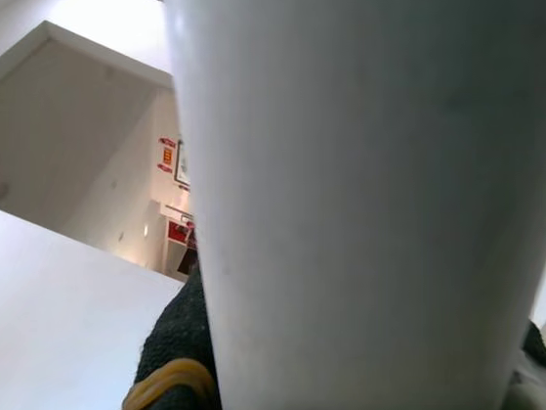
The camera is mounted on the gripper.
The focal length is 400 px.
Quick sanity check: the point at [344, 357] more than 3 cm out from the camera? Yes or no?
Yes
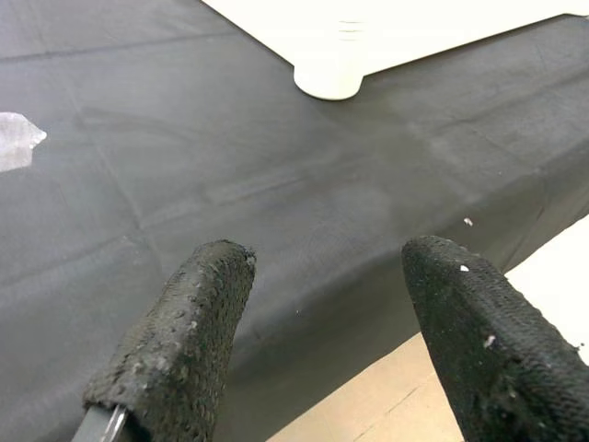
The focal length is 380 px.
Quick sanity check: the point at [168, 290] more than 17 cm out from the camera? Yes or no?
No
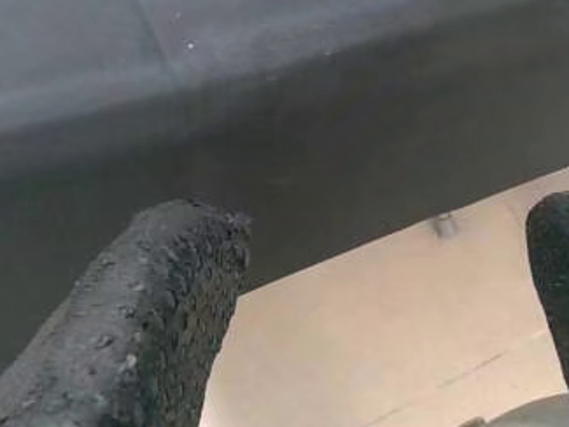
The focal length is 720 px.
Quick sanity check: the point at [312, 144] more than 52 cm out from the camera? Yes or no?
No
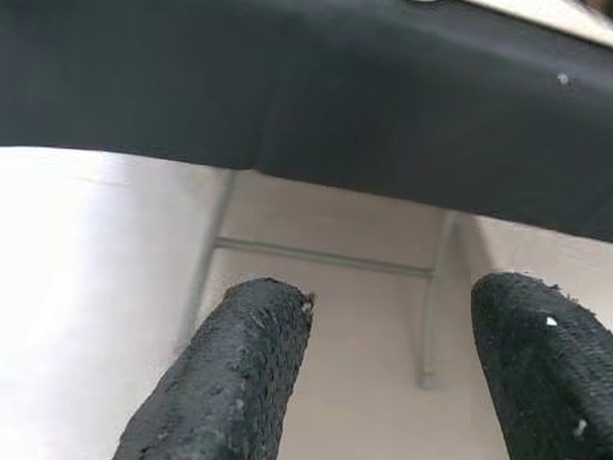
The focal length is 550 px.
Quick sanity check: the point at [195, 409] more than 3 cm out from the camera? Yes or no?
Yes
